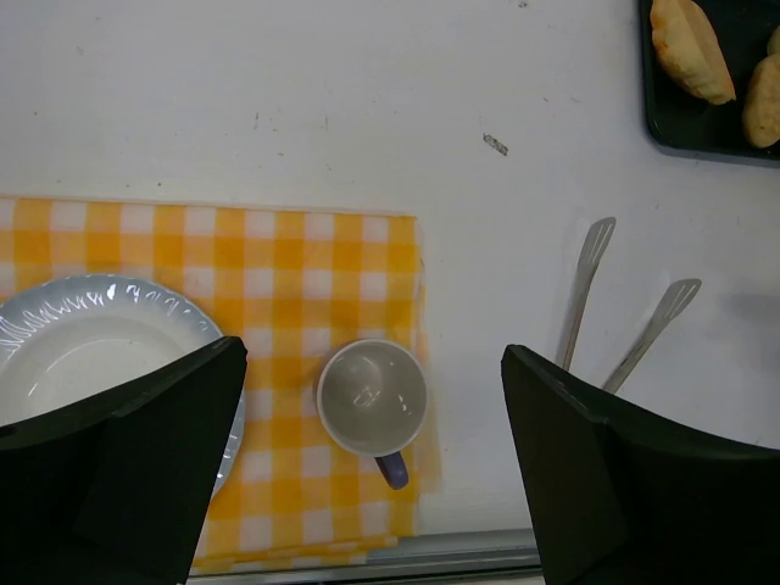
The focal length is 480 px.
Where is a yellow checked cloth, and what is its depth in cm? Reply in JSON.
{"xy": [299, 283], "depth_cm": 41.4}
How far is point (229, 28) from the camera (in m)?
0.434
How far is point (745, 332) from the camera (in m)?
0.549
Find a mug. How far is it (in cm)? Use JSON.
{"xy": [372, 390], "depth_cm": 40.1}
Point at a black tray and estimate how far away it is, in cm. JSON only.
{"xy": [684, 122], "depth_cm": 55.0}
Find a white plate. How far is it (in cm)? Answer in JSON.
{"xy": [79, 335], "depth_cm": 36.5}
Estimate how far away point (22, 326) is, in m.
0.342
